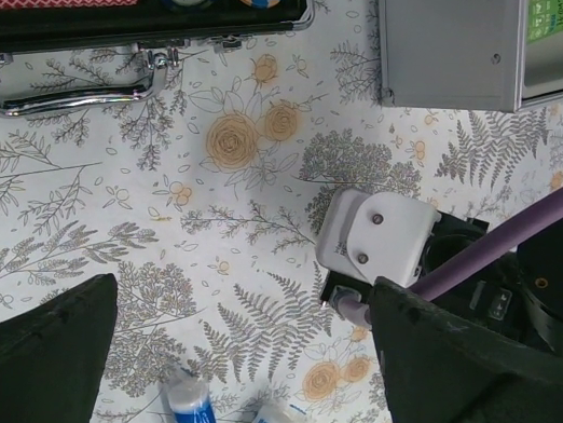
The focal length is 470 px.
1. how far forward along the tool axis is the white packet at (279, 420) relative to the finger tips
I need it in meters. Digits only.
0.041
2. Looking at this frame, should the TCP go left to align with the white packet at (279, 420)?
no
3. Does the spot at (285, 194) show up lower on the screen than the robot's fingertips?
no
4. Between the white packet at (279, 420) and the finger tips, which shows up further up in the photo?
the finger tips
